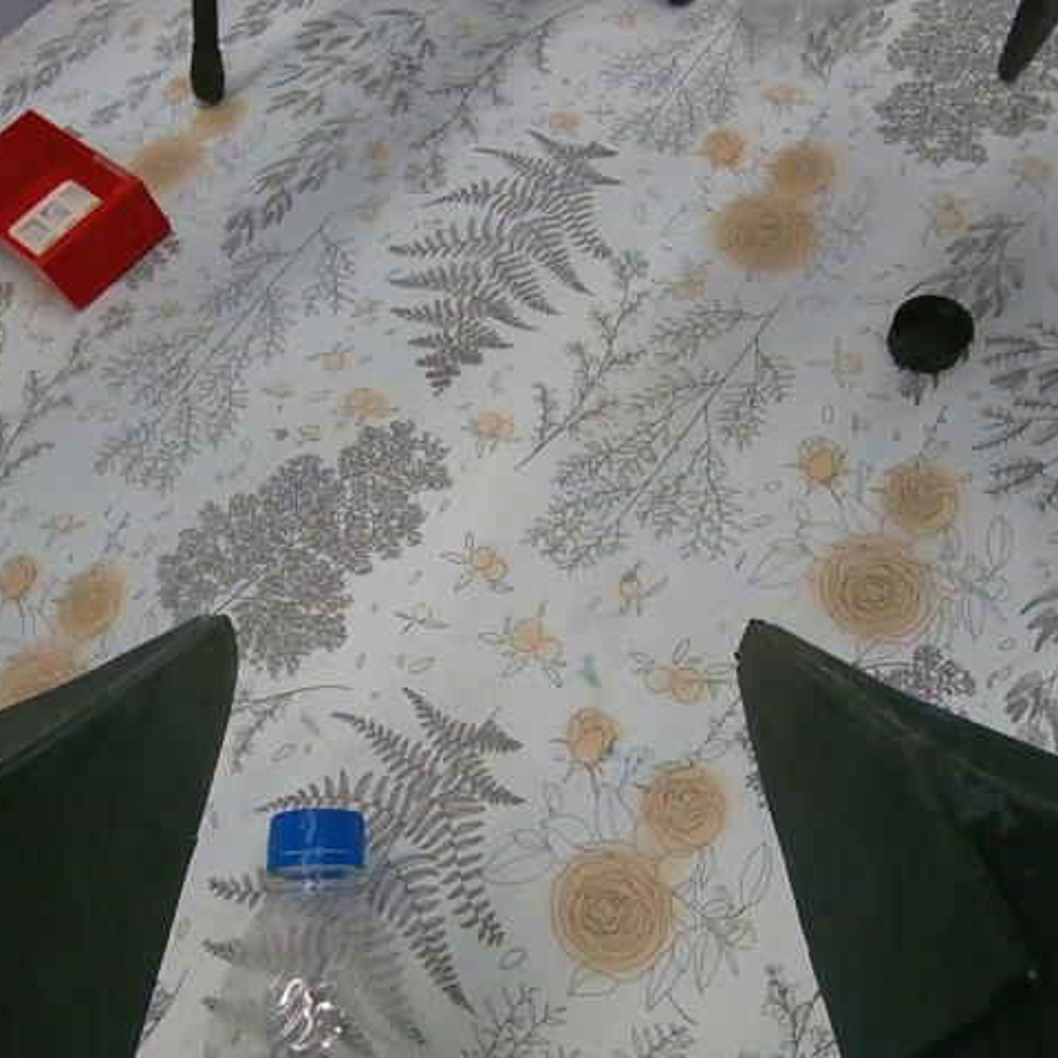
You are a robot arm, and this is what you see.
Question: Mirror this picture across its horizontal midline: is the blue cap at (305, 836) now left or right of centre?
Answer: Left

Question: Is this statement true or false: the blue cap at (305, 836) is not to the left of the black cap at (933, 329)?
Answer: False

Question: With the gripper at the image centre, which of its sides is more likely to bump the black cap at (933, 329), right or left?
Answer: Right

